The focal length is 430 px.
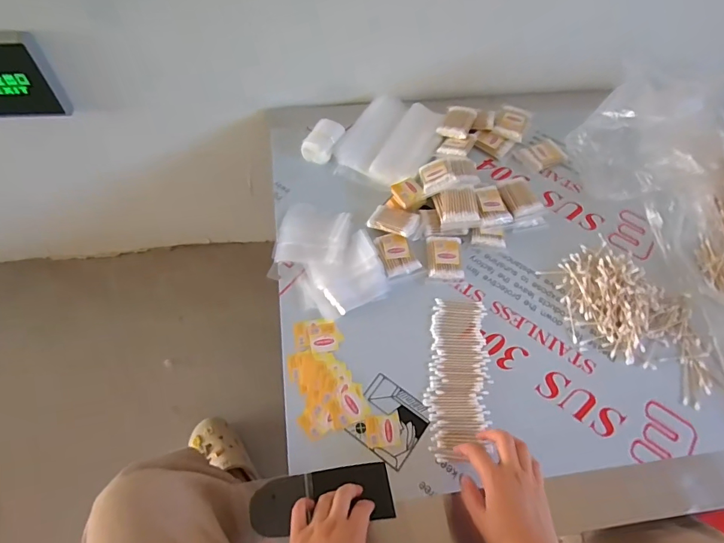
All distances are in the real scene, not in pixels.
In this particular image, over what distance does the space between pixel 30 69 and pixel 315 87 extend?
0.484m

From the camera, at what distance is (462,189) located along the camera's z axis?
0.716 m

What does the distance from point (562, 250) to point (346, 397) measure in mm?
421

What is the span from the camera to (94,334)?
1.105 metres

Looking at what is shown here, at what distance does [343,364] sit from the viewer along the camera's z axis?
60.7 centimetres

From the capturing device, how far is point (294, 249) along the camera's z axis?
2.246 ft

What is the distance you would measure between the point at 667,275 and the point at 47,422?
1287 mm

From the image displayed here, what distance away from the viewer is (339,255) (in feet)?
2.216

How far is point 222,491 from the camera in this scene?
1.804 ft

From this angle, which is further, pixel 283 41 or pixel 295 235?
pixel 283 41

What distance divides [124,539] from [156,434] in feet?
2.477

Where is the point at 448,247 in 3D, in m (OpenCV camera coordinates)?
(0.137, -0.037, 0.688)

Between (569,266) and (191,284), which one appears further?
(191,284)

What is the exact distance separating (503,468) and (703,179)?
498 mm

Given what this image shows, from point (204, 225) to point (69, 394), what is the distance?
1.713ft

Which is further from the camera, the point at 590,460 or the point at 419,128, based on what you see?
the point at 419,128

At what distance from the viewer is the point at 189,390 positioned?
3.323 feet

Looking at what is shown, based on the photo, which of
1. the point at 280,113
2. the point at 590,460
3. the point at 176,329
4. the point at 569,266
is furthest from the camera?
the point at 176,329

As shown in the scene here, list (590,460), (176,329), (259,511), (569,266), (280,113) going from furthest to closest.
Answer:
(176,329) → (280,113) → (569,266) → (590,460) → (259,511)

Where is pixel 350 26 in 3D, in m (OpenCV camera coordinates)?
(-0.023, -0.486, 0.859)

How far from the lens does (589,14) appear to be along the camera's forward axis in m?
1.076

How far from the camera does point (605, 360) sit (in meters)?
0.620

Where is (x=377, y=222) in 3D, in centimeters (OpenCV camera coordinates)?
(2.4, -7.9, 69.5)
